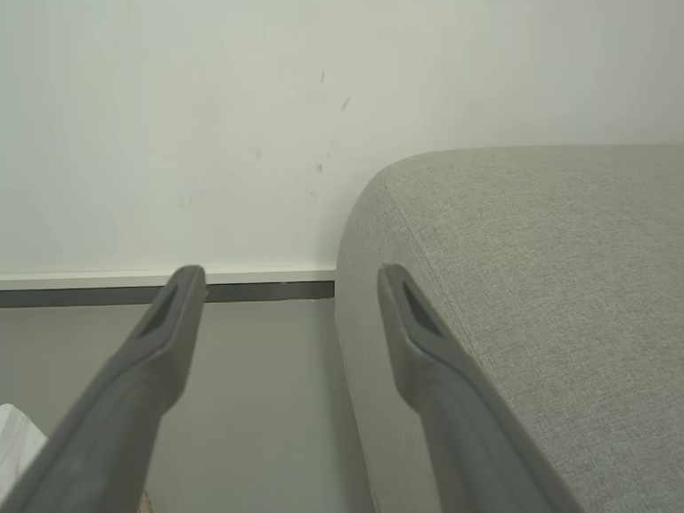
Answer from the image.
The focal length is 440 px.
Guess how far the surface at 9,458 is from the lens. Measure in inches. Format: JSON -> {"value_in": 14}
Compare the depth of the surface at 364,244 and the surface at 253,268; which is closer to the camera? Format: JSON -> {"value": "surface at 364,244"}
What's the 3D distance the surface at 9,458 to the surface at 549,378? Measure in inches. Format: JSON -> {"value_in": 17}
What's the distance from my viewpoint to the surface at 441,134? Measure in inches. Format: JSON -> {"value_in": 25}
Do you think the surface at 357,113 or the surface at 549,378 is closer to the camera? Format: JSON -> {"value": "surface at 549,378"}
Could you check if the surface at 199,492 is closer to the camera than 9 in? Format: JSON -> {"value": false}
What distance separates the surface at 357,113 from the surface at 364,244? Measure in inches. Format: JSON -> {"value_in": 9}
